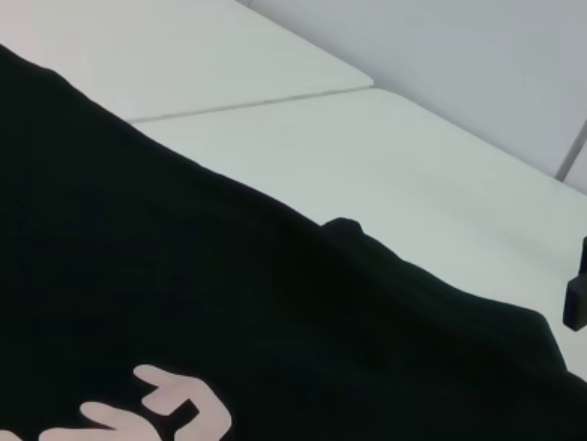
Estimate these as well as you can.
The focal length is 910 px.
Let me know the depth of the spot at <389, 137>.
77.1 cm
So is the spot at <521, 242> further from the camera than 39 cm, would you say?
Yes
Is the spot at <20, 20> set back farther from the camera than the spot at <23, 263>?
Yes
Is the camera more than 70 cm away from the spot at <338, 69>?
Yes
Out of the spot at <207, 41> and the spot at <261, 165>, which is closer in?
The spot at <261, 165>
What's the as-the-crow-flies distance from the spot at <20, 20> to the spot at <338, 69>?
32.9 cm
